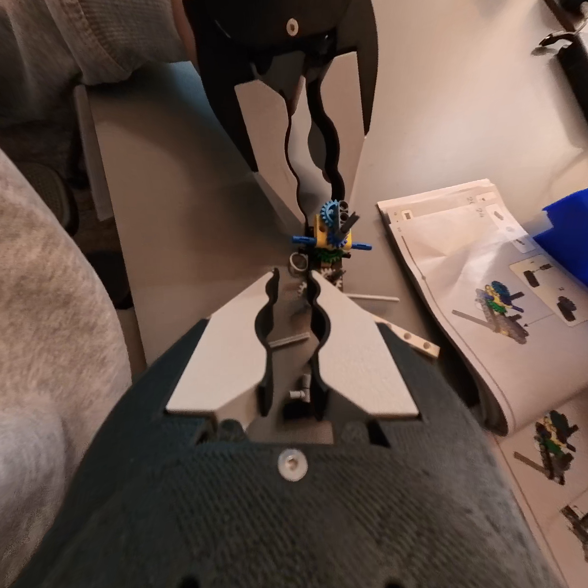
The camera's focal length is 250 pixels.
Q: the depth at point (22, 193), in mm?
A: about 110 millimetres
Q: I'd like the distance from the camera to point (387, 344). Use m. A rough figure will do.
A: about 0.08 metres
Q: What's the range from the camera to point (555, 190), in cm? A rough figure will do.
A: about 25 centimetres
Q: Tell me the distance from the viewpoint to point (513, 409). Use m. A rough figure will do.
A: about 0.15 metres
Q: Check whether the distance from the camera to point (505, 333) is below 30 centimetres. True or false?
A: true
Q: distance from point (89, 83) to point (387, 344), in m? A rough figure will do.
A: about 0.29 metres
